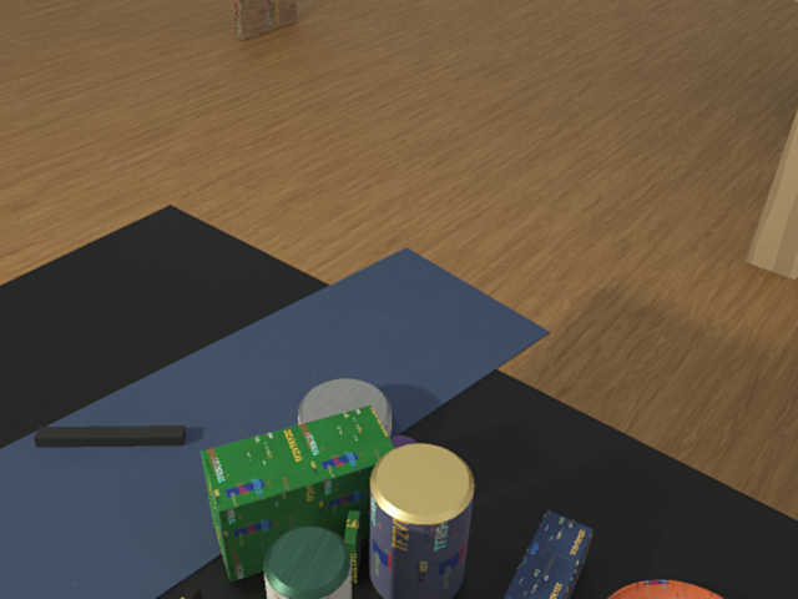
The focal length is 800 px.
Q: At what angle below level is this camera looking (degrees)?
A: 36 deg.
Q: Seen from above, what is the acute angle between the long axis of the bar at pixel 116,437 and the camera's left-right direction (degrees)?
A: 2 deg.
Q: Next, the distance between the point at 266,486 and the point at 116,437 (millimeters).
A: 208 mm.
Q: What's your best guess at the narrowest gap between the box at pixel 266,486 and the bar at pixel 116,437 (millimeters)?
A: 94 mm.
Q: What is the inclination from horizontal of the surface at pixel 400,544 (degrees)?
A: 90 deg.
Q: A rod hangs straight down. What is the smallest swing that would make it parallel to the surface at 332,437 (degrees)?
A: 90 deg.
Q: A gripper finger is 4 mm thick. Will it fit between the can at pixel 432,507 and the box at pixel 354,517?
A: Yep.
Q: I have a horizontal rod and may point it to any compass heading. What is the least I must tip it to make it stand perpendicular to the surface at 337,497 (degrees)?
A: 0 deg.
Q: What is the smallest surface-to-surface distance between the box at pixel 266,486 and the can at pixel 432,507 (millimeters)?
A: 6 mm.
